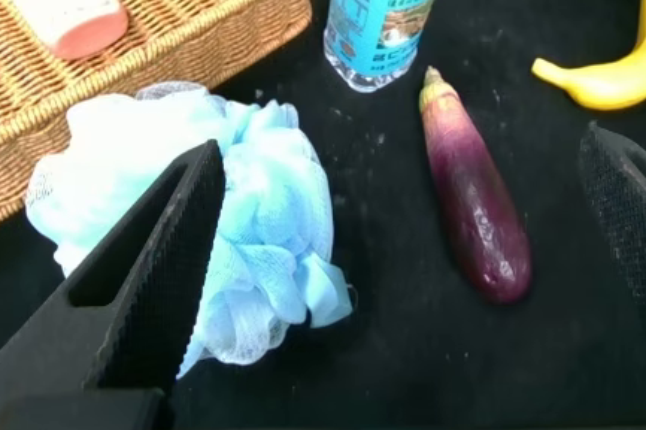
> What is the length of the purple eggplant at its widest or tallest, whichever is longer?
152 mm.
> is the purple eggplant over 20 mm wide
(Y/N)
Y.
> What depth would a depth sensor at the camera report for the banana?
357 mm.
